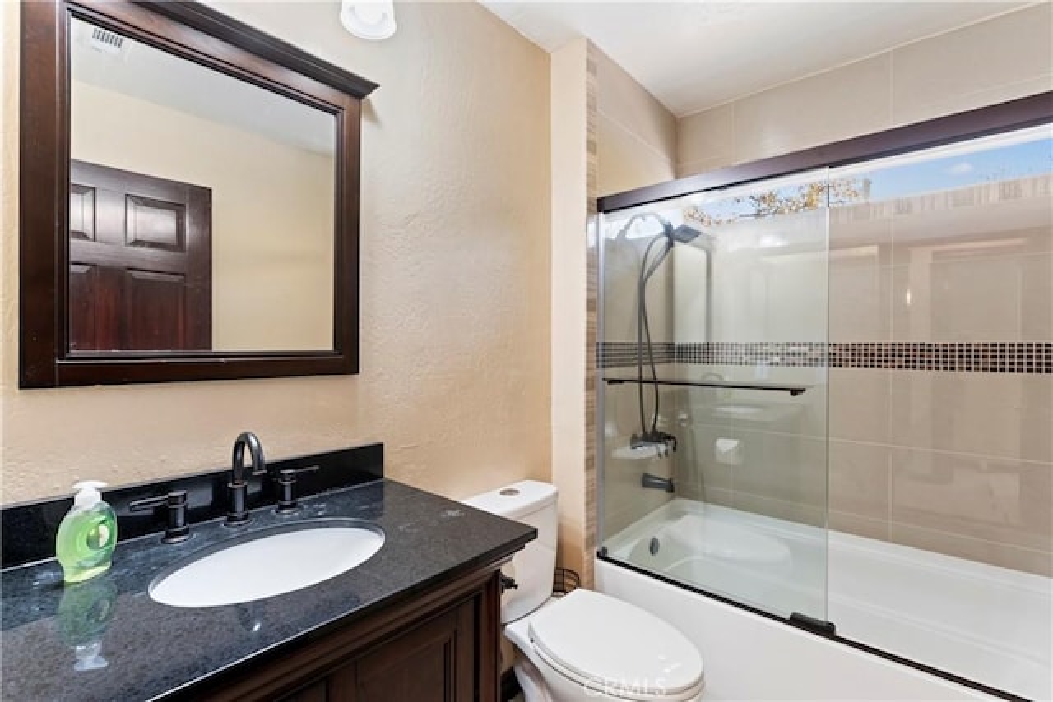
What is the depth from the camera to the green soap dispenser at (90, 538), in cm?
79.6
